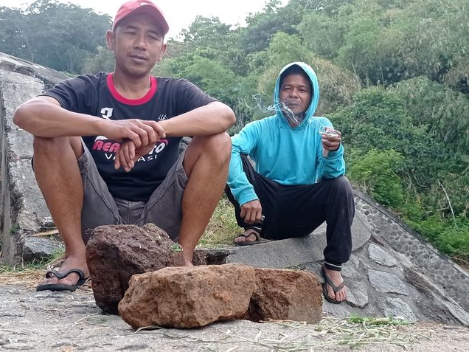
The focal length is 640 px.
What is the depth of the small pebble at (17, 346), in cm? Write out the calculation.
Opposite edges: (1, 346), (33, 346)
Physical span ≈ 9.4 cm
Span in pixels = 33 - 1 = 32 px
Depth = focal length × physical span / span in pixels = 640 × 9.4 / 32 = 188.0 cm
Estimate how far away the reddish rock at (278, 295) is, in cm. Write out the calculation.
Opposite edges: (250, 299), (323, 298)
Physical span ≈ 28.2 cm
Span in pixels = √((323 - 250)² + (299 - 298)²) = 73 px
Depth = focal length × physical span / span in pixels = 640 × 28.2 / 73 = 247.2 cm
